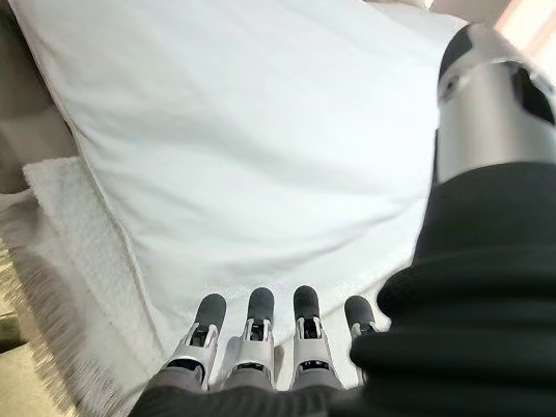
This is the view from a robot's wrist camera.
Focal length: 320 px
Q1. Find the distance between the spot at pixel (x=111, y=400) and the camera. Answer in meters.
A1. 0.274 m, roughly.

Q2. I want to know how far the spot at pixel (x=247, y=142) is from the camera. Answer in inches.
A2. Looks like 15.4 in.

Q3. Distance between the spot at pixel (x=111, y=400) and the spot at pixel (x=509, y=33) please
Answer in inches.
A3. It's about 139.1 in.

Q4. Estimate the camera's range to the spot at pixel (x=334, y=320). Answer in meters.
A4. About 0.275 m.

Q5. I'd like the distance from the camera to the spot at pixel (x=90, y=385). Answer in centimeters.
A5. 27.5 cm or so.

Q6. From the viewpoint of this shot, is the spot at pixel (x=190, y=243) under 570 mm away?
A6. yes

